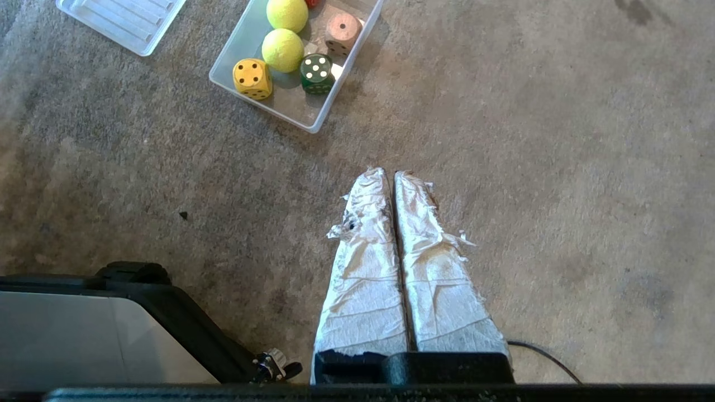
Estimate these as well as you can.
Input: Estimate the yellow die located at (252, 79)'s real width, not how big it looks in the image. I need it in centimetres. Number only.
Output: 5.7
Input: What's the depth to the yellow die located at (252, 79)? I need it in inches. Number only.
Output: 21.9
